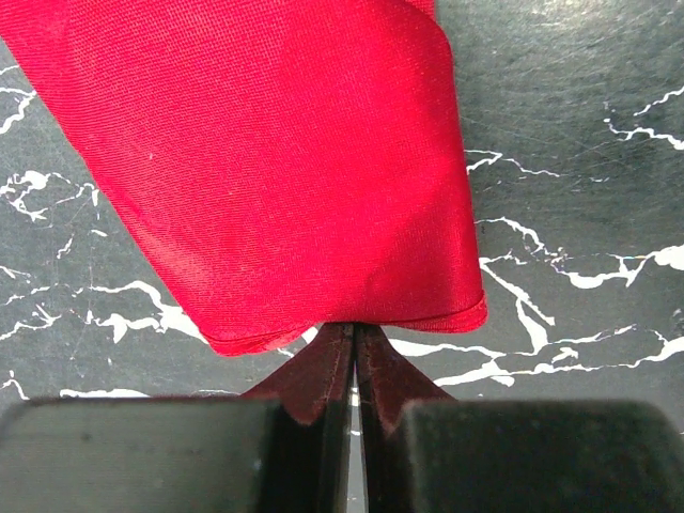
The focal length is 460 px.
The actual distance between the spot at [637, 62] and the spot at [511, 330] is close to 0.08 m.
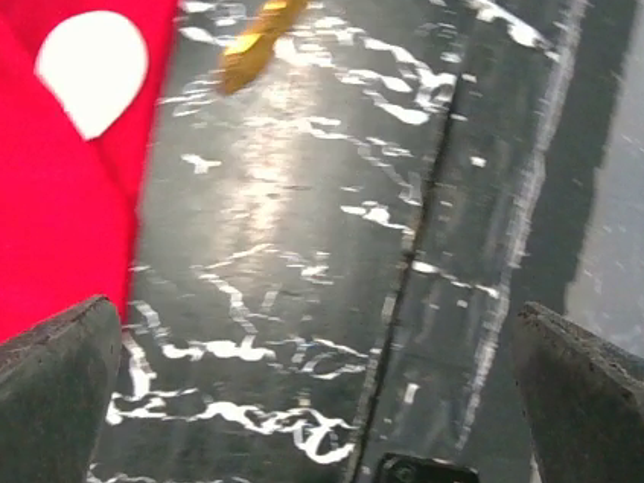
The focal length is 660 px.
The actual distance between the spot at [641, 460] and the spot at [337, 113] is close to 0.31 m.
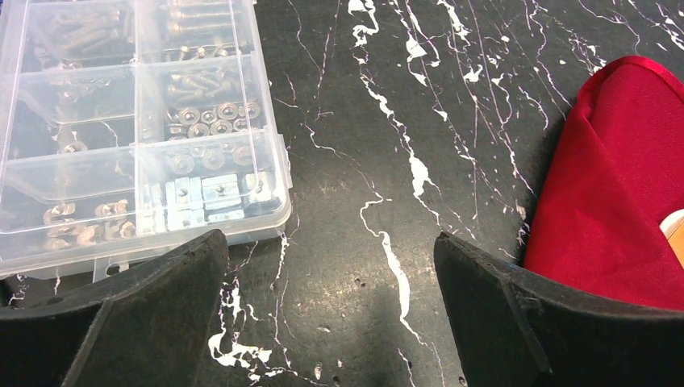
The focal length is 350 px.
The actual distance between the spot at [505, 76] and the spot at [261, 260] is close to 0.23 m.
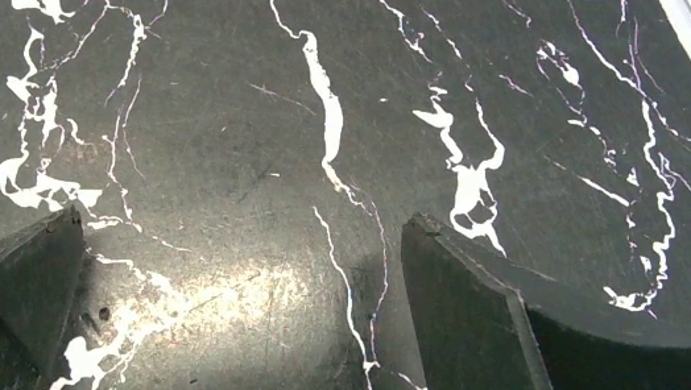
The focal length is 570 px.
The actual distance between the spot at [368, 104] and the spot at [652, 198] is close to 0.10 m.
